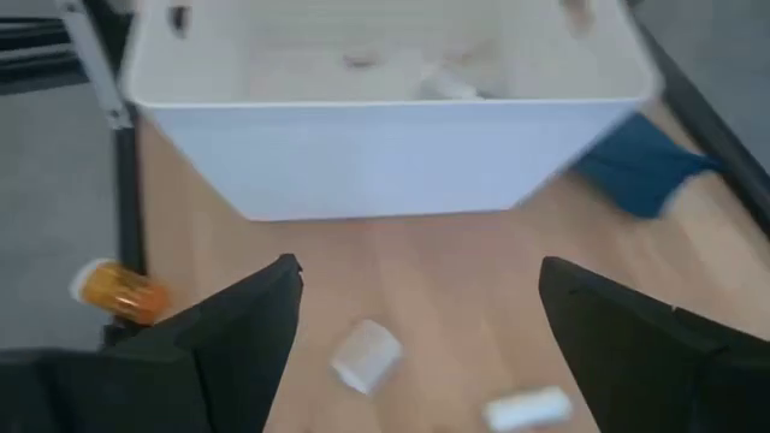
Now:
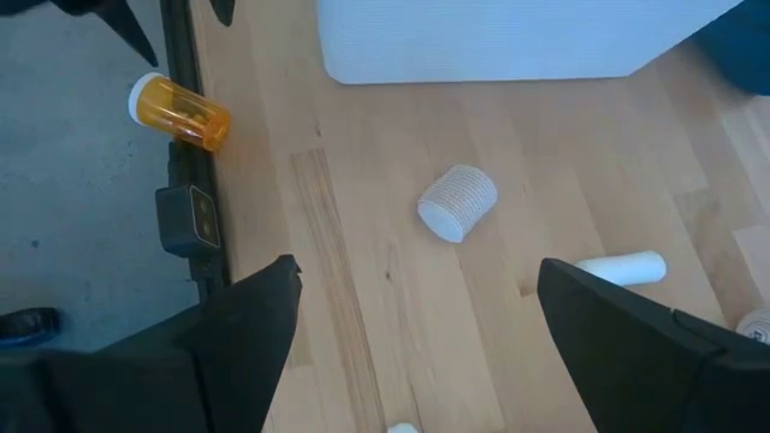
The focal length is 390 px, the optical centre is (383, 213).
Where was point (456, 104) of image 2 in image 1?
[371, 255]
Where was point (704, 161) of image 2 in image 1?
hidden
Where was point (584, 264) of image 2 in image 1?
[489, 406]
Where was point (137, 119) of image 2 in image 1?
[83, 301]
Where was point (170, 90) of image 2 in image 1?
[114, 275]
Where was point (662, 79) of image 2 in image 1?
[560, 212]
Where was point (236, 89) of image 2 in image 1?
[176, 260]
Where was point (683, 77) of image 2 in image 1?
[580, 208]
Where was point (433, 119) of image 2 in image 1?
[351, 272]
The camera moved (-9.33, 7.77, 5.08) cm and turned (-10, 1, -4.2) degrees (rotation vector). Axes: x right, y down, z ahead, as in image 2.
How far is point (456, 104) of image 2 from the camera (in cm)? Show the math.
Same point in image 1: (371, 255)
Lens distortion: small
Without the rotation = (371, 255) rotated by (10, -1, 4.2) degrees = (364, 186)
Parallax in x = 364 - 456 = -92 px
Pixels from centre = 364 - 383 = -19 px
Depth = (focal length * move right - pixels from centre * move ahead) / parallax = (390 * (-9.33) - (-19) * 5.08) / (-92) = (-3638.7 - (-96.52)) / (-92) = -3542.18 / (-92) = 38.5 cm
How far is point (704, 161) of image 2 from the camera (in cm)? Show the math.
Same point in image 1: hidden, so can't triangulate
Estimated depth ≈ 39.9 cm
